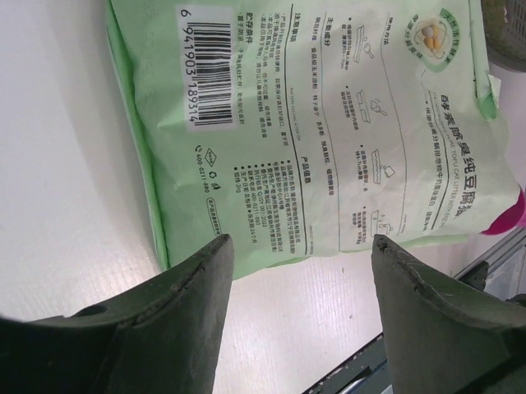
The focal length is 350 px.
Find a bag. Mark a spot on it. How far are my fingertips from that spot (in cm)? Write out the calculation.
Where the fingertips would meet: pixel (302, 240), depth: about 14.9 cm
Bag: pixel (320, 129), depth: about 25.4 cm
Ahead = object depth - fingertip depth = 25.4 - 14.9 = 10.5 cm
Right of the fingertips: about 1.2 cm
Down from the fingertips: about -6.8 cm
Total distance = sqrt(ahead^2 + right^2 + down^2) = sqrt(10.5^2 + 1.2^2 + (-6.8)^2) = 12.6 cm
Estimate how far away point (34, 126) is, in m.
0.210
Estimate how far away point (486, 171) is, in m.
0.280
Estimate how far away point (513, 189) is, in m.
0.291
